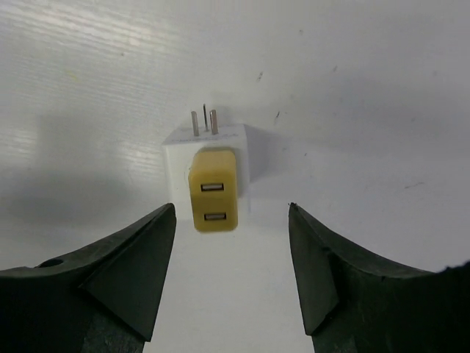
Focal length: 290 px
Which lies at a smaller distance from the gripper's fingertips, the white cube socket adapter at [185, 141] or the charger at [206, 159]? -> the charger
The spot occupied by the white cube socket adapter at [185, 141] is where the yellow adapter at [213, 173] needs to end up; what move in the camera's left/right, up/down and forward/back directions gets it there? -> left by 0.9 inches / up by 0.8 inches / forward by 1.6 inches
